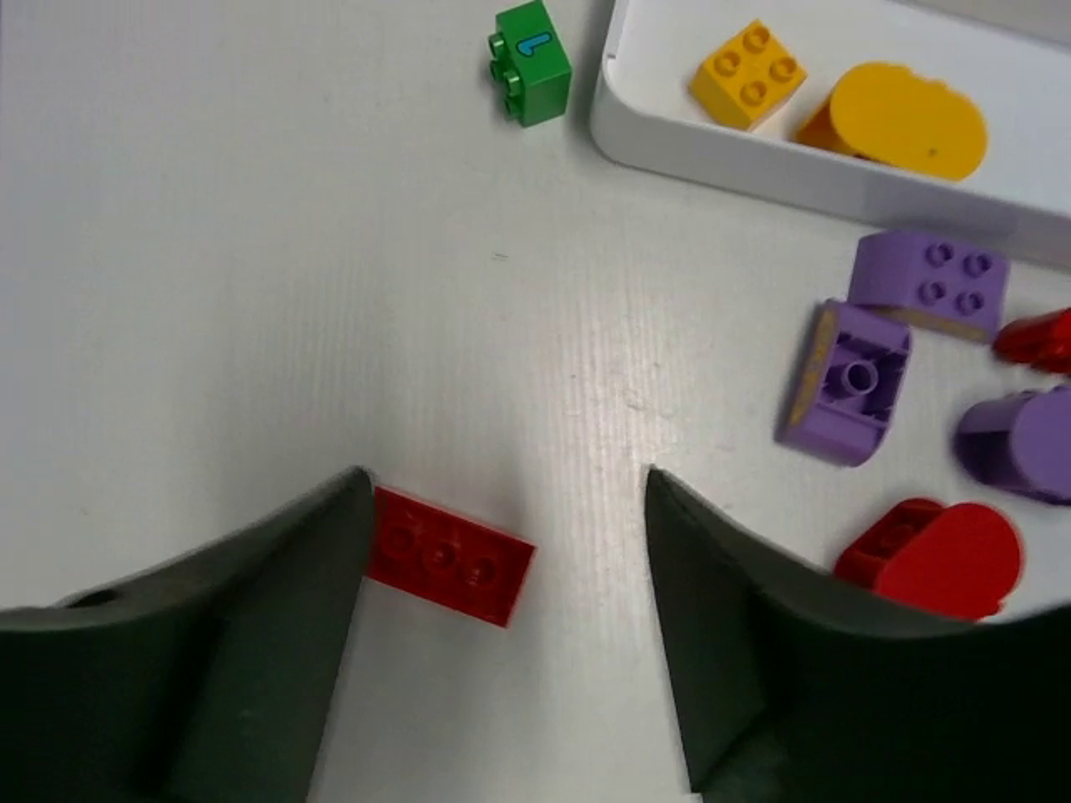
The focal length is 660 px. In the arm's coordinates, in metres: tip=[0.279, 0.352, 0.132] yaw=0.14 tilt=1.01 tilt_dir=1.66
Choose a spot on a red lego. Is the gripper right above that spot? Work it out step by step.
Red lego: at (447, 559)
Going straight down, the gripper lands at: (496, 488)
Error right in the picture ≈ -0.018 m
Error up in the picture ≈ -0.026 m
Picture right, in the arm's axes = (cos(yaw), sin(yaw)) = (cos(0.14), sin(0.14)) = (0.990, 0.140)
Picture up, in the arm's axes = (-sin(yaw), cos(yaw)) = (-0.140, 0.990)
Move = error right × picture right + error up × picture up = -0.018 × (0.990, 0.140) + (-0.026) × (-0.140, 0.990) = (-0.014, -0.028) m
Target = tip + move = (0.279, 0.352) + (-0.014, -0.028) = (0.265, 0.324) m
Length of the move = √((-0.014)² + (-0.028)²) = 0.031 m
Lined up (within 0.02 m)? 0.031 ≥ 0.02, so no
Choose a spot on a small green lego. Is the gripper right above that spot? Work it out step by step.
Small green lego: at (529, 62)
Going straight down, the gripper lands at: (496, 488)
Error right in the picture ≈ 0.008 m
Error up in the picture ≈ 0.159 m
Picture right, in the arm's axes = (cos(yaw), sin(yaw)) = (cos(0.14), sin(0.14)) = (0.990, 0.140)
Picture up, in the arm's axes = (-sin(yaw), cos(yaw)) = (-0.140, 0.990)
Move = error right × picture right + error up × picture up = 0.008 × (0.990, 0.140) + 0.159 × (-0.140, 0.990) = (-0.014, 0.159) m
Target = tip + move = (0.279, 0.352) + (-0.014, 0.159) = (0.265, 0.511) m
Length of the move = √((-0.014)² + 0.159²) = 0.160 m
Lined up (within 0.02 m)? 0.160 ≥ 0.02, so no
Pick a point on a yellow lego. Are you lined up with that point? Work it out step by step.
Yellow lego: at (748, 76)
Going straight down, the gripper lands at: (496, 488)
Error right in the picture ≈ 0.097 m
Error up in the picture ≈ 0.164 m
Picture right, in the arm's axes = (cos(yaw), sin(yaw)) = (cos(0.14), sin(0.14)) = (0.990, 0.140)
Picture up, in the arm's axes = (-sin(yaw), cos(yaw)) = (-0.140, 0.990)
Move = error right × picture right + error up × picture up = 0.097 × (0.990, 0.140) + 0.164 × (-0.140, 0.990) = (0.073, 0.176) m
Target = tip + move = (0.279, 0.352) + (0.073, 0.176) = (0.352, 0.528) m
Length of the move = √(0.073² + 0.176²) = 0.191 m
Lined up (within 0.02 m)? 0.191 ≥ 0.02, so no
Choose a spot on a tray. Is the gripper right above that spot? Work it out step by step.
Tray: at (648, 124)
Going straight down, the gripper lands at: (496, 488)
Error right in the picture ≈ 0.052 m
Error up in the picture ≈ 0.134 m
Picture right, in the arm's axes = (cos(yaw), sin(yaw)) = (cos(0.14), sin(0.14)) = (0.990, 0.140)
Picture up, in the arm's axes = (-sin(yaw), cos(yaw)) = (-0.140, 0.990)
Move = error right × picture right + error up × picture up = 0.052 × (0.990, 0.140) + 0.134 × (-0.140, 0.990) = (0.033, 0.140) m
Target = tip + move = (0.279, 0.352) + (0.033, 0.140) = (0.312, 0.492) m
Length of the move = √(0.033² + 0.140²) = 0.144 m
Lined up (within 0.02 m)? 0.144 ≥ 0.02, so no
